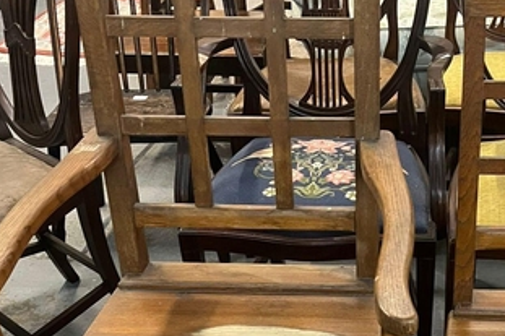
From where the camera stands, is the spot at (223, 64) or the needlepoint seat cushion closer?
The needlepoint seat cushion.
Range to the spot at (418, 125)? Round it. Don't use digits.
Two hundred sixty-seven centimetres.
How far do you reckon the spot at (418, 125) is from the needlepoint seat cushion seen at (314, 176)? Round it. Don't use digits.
Forty-one centimetres.
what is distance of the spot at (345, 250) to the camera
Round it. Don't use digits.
Two hundred twenty-five centimetres.
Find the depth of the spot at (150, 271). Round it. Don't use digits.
Two hundred three centimetres.
